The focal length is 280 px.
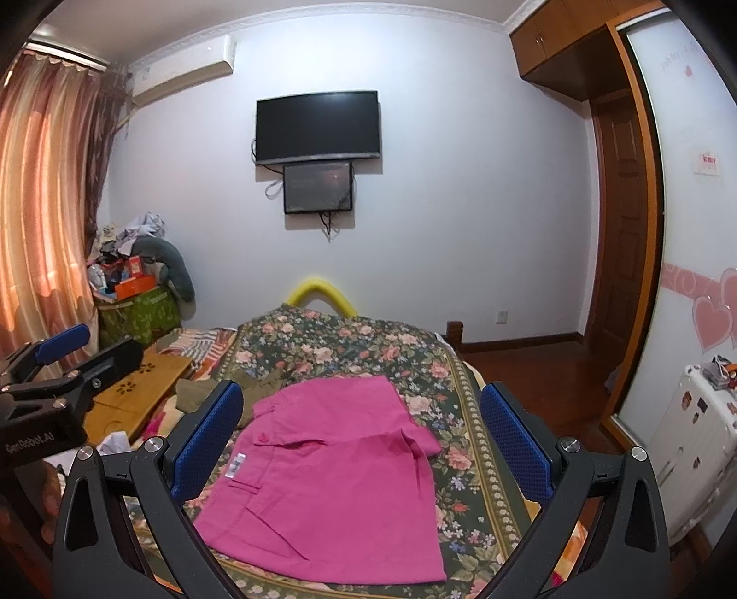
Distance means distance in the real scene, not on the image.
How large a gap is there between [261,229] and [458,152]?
1.314m

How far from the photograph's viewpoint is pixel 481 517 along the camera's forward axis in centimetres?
30.2

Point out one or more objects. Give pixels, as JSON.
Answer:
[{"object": "white suitcase", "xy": [691, 443]}]

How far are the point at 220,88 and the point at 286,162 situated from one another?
2.712ft

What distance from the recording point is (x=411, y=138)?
148.4cm

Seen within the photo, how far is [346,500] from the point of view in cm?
33.4

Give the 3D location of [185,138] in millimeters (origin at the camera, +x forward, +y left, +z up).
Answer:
(1411, 1185, 1132)

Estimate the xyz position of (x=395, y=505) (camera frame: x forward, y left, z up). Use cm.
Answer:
(32.9, -5.0, -28.3)

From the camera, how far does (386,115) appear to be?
4.710 ft

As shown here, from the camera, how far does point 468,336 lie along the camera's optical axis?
1.898m

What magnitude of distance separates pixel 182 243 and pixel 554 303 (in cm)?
276.0

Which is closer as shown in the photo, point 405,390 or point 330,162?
point 405,390

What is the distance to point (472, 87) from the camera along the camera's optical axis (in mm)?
1362

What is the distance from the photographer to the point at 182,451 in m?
0.068

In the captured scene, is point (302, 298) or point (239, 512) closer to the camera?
point (239, 512)

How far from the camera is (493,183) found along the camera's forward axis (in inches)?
61.94

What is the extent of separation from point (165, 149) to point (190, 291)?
1.061m
